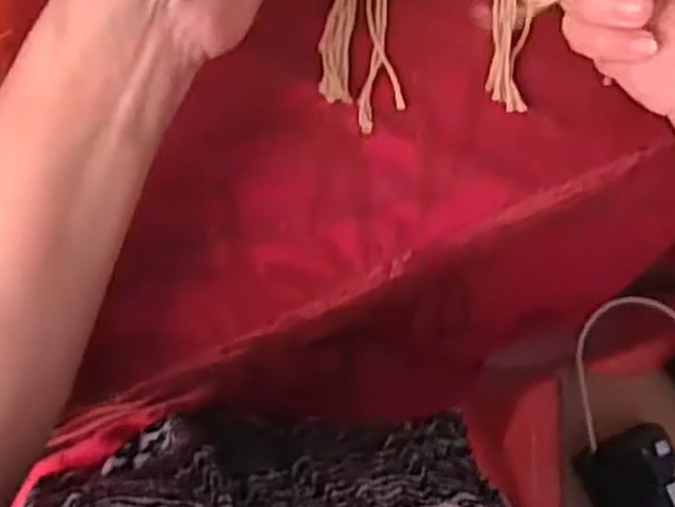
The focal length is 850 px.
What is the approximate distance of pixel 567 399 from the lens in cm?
70.8

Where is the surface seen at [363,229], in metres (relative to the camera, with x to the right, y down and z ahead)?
(0.012, -0.011, 0.393)

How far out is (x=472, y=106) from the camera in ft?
1.330

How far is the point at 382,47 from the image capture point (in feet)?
1.328

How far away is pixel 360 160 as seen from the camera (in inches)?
15.59

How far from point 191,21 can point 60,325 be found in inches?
4.84

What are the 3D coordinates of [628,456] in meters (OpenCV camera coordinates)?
(0.233, 0.163, 0.677)

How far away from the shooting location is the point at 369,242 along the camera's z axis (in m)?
0.393

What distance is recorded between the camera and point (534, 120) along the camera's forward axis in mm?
406

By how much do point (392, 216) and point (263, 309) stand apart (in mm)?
74

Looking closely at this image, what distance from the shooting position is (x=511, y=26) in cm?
40.4

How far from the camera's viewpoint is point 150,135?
12.36 inches

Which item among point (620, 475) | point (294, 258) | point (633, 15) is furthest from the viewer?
point (620, 475)

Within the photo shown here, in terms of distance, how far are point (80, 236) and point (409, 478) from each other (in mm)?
165

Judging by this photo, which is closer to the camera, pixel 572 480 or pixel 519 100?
pixel 519 100

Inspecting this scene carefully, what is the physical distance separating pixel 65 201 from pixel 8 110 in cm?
3.6

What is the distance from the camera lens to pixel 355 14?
40.5 cm

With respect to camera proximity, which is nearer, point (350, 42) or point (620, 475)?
point (350, 42)

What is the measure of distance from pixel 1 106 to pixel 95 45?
0.132ft

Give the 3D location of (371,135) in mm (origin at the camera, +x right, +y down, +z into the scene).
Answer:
(16, -55, 398)

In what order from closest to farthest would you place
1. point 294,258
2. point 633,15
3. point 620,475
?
point 633,15 < point 294,258 < point 620,475

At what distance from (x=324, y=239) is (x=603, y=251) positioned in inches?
14.88

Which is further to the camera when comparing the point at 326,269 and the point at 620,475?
the point at 620,475
